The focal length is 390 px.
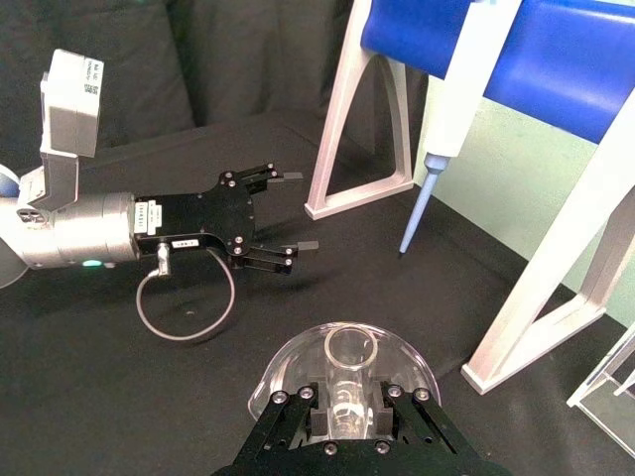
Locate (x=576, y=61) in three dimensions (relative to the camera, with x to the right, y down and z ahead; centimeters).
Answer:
(15.7, -10.7, 23.4)

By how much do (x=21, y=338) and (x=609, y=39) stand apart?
1.692ft

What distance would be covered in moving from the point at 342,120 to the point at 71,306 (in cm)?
35.1

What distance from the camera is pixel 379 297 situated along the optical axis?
0.412 m

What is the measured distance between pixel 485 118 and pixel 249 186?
1.953 feet

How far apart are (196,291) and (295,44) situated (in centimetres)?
51.8

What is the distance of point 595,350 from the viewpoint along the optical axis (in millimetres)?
360

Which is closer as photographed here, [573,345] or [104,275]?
[573,345]

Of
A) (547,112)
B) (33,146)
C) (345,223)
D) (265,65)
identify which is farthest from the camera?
(265,65)

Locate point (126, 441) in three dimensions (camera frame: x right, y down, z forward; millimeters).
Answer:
(-146, 157, 298)

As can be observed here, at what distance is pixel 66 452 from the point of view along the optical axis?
29.3cm

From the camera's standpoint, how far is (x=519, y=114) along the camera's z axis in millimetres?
698

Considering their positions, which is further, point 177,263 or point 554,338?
point 177,263

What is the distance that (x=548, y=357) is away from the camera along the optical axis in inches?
13.91

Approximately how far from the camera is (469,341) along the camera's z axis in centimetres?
37.3

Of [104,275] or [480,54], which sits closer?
[480,54]

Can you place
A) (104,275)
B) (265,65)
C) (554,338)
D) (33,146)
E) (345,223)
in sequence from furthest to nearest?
(265,65) > (33,146) > (345,223) > (104,275) > (554,338)

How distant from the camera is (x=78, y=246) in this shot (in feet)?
0.966

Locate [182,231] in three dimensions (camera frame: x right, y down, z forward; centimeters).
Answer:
(-10.9, -0.6, 31.6)

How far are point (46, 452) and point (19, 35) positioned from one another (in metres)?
0.540

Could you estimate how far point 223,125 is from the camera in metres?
0.726

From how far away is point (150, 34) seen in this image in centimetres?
59.4

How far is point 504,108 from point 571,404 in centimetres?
56.8
